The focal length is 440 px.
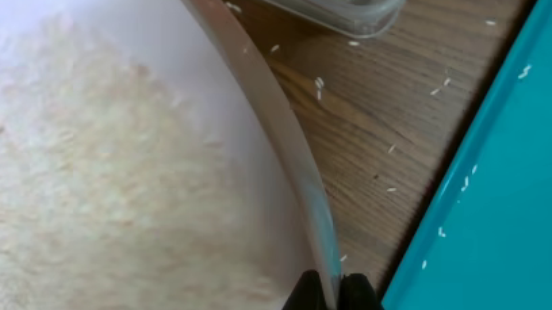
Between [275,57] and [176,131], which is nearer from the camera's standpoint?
[176,131]

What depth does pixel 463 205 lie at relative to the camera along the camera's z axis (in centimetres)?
27.5

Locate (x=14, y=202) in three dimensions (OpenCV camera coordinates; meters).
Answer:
(-0.075, 0.013, 0.137)

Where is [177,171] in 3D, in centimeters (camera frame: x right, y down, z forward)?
(-2.5, 0.4, 11.9)

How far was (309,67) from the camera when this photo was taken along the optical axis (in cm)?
28.3

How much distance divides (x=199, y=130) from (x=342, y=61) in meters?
0.18

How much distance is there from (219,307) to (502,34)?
242 millimetres

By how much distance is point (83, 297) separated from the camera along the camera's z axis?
0.14 m

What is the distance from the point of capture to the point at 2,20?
0.401 feet

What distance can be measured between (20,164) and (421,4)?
0.23 m

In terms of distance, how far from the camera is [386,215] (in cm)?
28.6

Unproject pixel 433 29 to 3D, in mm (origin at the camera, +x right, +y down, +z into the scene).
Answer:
(101, -81, 268)

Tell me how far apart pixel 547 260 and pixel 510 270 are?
25 mm

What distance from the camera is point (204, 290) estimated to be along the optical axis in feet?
0.41

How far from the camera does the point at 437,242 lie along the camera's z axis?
280 millimetres

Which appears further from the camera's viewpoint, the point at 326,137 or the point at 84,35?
the point at 326,137

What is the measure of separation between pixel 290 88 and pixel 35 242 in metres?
0.18

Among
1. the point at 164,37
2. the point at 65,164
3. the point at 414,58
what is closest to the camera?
the point at 164,37

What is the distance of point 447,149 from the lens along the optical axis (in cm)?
27.5

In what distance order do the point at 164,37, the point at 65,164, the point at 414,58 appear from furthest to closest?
the point at 414,58 > the point at 65,164 > the point at 164,37

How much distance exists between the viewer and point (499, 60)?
264 millimetres
